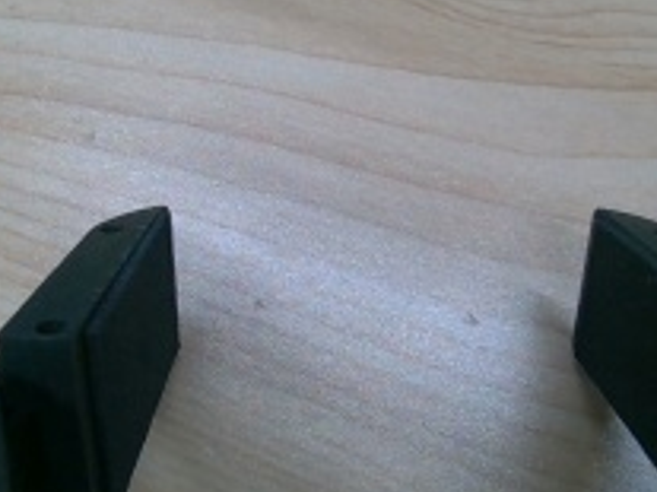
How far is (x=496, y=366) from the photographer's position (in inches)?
4.22

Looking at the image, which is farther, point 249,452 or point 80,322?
point 249,452

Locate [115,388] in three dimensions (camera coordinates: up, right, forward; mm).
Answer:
(-14, -22, 70)

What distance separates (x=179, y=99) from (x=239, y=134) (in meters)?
0.014

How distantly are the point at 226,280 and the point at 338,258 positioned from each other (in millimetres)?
19

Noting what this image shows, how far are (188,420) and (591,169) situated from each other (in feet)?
0.268

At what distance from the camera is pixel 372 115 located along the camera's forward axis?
0.420 ft

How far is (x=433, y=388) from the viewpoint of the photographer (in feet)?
0.345

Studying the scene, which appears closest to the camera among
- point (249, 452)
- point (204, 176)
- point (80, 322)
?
point (80, 322)

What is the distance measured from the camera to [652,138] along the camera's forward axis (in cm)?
12.8

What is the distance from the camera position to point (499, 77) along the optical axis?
5.24 inches

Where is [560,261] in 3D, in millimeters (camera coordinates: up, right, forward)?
(-3, 39, 116)

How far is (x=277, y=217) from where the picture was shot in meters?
0.118

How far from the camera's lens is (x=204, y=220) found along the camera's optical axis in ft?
0.385

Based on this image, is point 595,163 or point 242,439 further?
point 595,163

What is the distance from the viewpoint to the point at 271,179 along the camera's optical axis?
0.121m

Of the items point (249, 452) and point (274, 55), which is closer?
point (249, 452)

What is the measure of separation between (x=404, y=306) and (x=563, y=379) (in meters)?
0.027

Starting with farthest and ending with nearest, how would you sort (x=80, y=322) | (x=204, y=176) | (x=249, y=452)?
(x=204, y=176) → (x=249, y=452) → (x=80, y=322)

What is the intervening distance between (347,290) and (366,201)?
0.017 m

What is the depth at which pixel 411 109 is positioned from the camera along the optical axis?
0.129 metres

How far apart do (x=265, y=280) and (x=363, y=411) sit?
2.6 centimetres

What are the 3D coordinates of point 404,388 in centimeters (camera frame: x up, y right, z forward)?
(-2.2, 1.2, 10.5)
